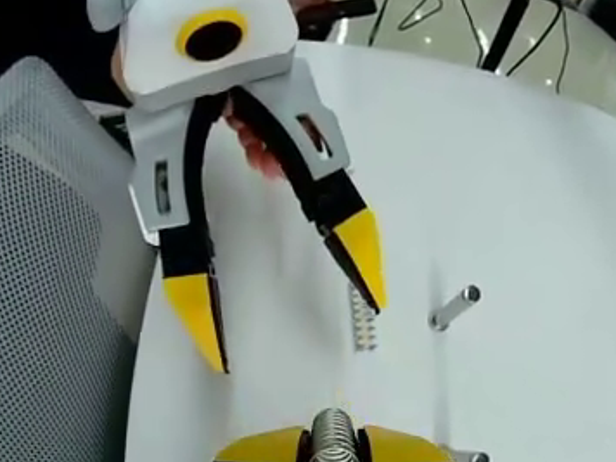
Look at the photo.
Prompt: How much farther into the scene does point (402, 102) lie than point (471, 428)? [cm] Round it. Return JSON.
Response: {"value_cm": 17}

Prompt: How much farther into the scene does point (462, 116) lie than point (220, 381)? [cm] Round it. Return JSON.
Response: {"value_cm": 15}

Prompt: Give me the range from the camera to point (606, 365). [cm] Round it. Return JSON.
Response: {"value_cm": 23}

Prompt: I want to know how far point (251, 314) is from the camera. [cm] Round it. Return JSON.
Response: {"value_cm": 25}

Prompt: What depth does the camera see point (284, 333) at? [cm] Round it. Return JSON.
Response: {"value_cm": 24}

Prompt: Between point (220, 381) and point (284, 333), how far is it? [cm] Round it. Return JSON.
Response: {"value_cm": 6}

